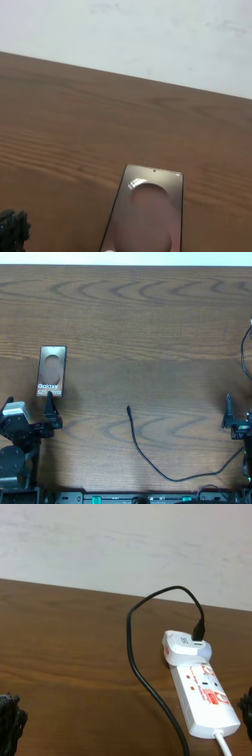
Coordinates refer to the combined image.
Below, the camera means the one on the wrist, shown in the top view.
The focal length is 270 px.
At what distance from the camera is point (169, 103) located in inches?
20.59

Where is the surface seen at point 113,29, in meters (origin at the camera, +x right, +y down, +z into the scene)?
(-0.025, -0.206, 0.576)

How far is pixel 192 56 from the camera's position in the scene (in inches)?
22.31

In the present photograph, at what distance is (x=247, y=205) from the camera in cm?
31.3

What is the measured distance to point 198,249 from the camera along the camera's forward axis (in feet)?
0.85

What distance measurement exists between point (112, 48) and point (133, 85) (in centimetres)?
9.7

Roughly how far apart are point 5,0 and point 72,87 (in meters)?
0.25

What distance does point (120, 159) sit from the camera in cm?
36.7

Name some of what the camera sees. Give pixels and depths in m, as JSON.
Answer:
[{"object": "phone", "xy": [150, 205], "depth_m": 0.291}]

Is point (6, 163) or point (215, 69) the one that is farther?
point (215, 69)

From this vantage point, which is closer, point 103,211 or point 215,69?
point 103,211

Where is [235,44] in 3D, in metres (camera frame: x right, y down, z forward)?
(0.230, -0.170, 0.535)

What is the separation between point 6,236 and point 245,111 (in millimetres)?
530

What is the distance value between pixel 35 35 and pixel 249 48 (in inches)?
18.49

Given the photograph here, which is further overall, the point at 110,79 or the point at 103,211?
the point at 110,79

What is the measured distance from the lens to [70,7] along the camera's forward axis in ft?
1.88

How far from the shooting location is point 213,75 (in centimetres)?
57.8

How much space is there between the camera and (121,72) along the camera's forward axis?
62.3 cm
